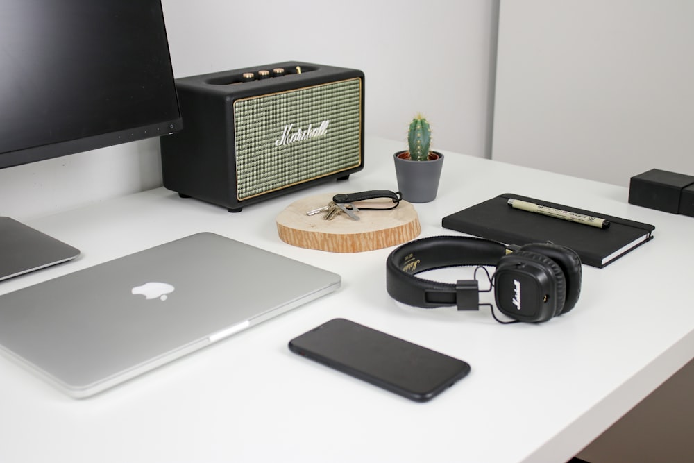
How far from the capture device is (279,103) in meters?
1.20

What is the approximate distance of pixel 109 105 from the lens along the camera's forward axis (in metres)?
1.05

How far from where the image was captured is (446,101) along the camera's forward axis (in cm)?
208

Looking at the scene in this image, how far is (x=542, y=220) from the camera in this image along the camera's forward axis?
111 cm

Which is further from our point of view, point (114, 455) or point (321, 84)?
point (321, 84)

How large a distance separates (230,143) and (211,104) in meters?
0.07

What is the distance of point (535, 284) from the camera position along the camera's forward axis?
0.79 metres

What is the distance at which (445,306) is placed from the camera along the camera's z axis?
33.7 inches

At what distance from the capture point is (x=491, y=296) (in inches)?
35.4

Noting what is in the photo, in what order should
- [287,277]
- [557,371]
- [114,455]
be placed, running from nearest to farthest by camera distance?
[114,455] → [557,371] → [287,277]

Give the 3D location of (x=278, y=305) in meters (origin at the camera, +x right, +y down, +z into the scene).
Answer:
(-0.08, 0.08, 0.86)

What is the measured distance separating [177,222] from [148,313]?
36 cm

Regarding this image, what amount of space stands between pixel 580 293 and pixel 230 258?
1.44 ft

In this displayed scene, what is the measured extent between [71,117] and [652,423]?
113 centimetres

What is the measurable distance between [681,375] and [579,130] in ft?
2.94

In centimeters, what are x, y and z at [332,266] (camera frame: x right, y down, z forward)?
(-2, 5, 100)

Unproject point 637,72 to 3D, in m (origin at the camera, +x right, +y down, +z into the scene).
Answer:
(0.72, -0.39, 1.87)

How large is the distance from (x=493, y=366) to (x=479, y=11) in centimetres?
156

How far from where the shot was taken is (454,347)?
0.79m

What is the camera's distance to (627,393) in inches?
29.0

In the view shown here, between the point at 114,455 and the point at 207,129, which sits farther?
the point at 207,129

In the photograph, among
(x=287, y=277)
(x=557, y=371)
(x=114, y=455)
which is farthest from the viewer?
(x=287, y=277)

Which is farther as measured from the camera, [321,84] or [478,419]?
[321,84]
